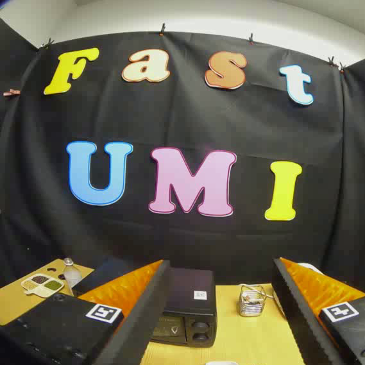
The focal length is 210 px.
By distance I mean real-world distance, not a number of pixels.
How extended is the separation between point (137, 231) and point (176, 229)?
0.166 metres

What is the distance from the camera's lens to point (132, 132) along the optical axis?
33.38 inches

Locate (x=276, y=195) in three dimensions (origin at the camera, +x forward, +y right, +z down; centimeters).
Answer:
(82.4, 39.6, 6.5)

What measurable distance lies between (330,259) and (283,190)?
21.12 inches

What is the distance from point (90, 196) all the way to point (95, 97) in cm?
51.0

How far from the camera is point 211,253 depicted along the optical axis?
2.707ft

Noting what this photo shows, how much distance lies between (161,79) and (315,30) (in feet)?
3.838

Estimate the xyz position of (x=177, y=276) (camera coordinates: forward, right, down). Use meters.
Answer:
(0.490, -0.023, 0.276)

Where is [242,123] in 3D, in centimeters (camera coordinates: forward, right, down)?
(83.2, 24.9, -28.9)

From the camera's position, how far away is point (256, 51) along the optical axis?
0.833 meters

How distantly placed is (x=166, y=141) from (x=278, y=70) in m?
0.697

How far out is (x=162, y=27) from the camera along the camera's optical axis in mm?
863

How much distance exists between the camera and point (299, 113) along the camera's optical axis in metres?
0.832

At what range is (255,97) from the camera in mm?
833

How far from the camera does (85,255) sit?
2.756 ft

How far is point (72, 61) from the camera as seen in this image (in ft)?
2.787

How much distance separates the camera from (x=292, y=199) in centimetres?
82.3

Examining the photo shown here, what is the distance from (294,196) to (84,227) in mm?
942
